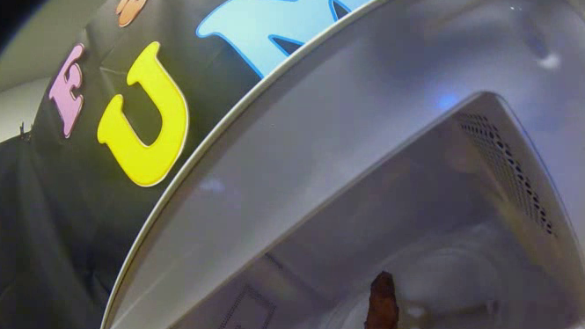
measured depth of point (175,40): 535 millimetres
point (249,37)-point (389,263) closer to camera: point (389,263)
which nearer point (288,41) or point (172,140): point (288,41)
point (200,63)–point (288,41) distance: 181 millimetres
